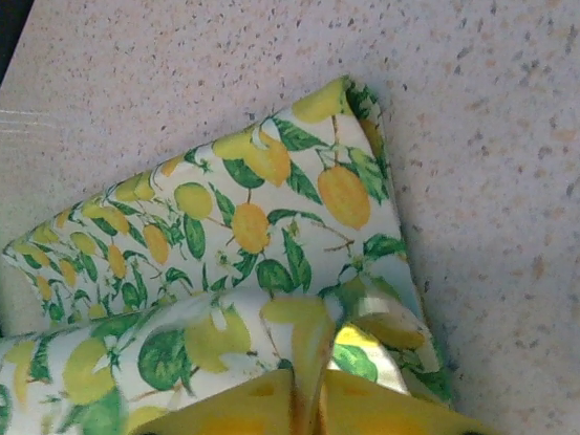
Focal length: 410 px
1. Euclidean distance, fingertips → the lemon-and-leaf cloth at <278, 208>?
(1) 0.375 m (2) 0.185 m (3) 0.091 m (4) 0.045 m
3
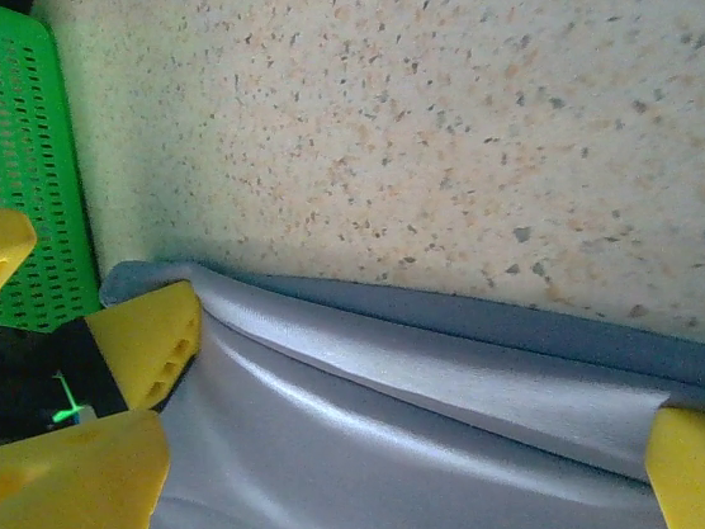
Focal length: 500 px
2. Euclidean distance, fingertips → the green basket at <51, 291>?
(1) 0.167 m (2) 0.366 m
2
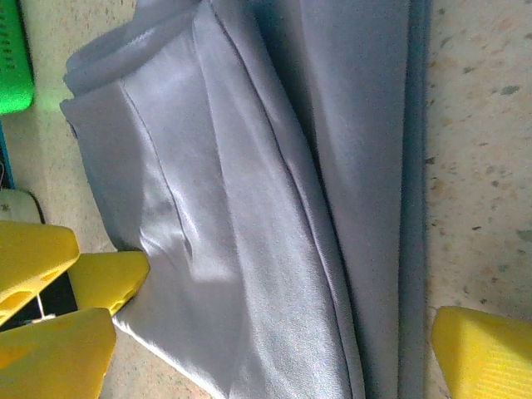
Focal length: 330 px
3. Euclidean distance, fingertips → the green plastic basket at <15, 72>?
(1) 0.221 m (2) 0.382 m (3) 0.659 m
2
